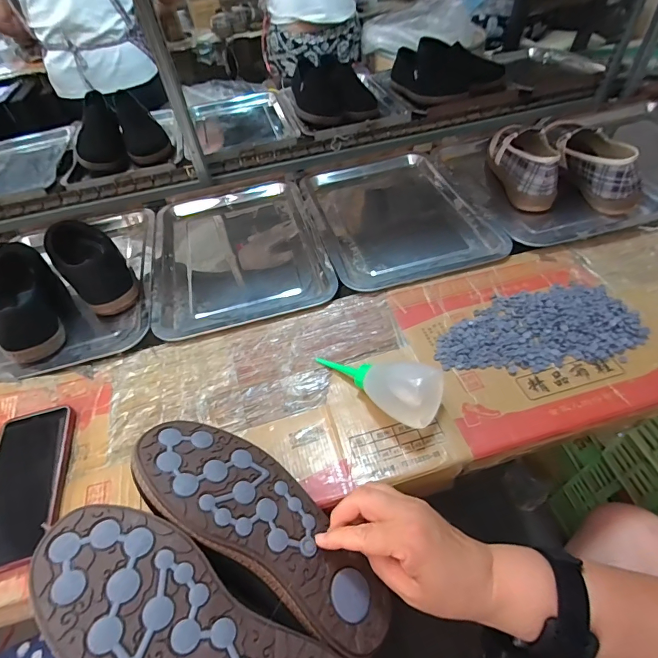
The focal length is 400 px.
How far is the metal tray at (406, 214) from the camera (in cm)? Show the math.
Endpoints: (334, 269), (503, 230)
True span ≈ 30.0 cm
Apparent span = √((503 − 334)² + (269 − 230)²) = 173 px
Depth = focal length × true span / apparent span = 400 × 30.0 / 173 = 69.4 cm
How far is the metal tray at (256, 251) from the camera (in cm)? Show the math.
Endpoints: (150, 325), (337, 277)
True span ≈ 31.9 cm
Apparent span = √((337 − 150)² + (325 − 277)²) = 193 px
Depth = focal length × true span / apparent span = 400 × 31.9 / 193 = 66.1 cm
